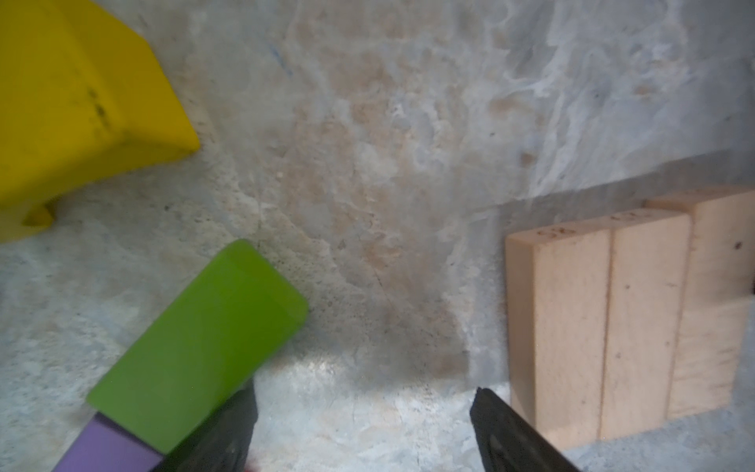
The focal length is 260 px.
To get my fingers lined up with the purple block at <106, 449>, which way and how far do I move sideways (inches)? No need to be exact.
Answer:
It's 3 inches to the left.
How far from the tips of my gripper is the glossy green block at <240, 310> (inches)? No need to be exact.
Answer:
approx 2 inches
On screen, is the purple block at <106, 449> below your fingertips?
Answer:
Yes.
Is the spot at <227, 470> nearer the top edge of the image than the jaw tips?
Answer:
No.
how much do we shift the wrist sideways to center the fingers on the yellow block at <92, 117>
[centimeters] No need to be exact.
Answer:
My estimate is 5 centimeters to the left.
